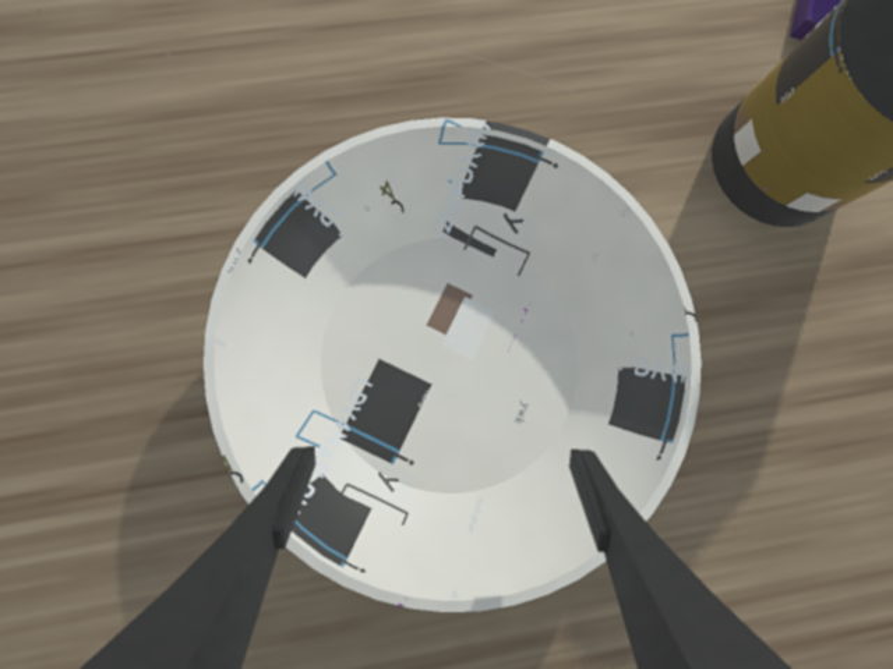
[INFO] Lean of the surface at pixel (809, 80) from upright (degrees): 0
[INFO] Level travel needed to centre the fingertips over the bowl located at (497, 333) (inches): 1.1
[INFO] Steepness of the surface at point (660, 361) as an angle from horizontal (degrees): 59
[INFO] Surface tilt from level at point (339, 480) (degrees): 43
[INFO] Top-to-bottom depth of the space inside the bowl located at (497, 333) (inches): 1.2
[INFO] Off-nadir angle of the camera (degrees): 10
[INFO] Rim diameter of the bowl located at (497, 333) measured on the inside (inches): 5.0
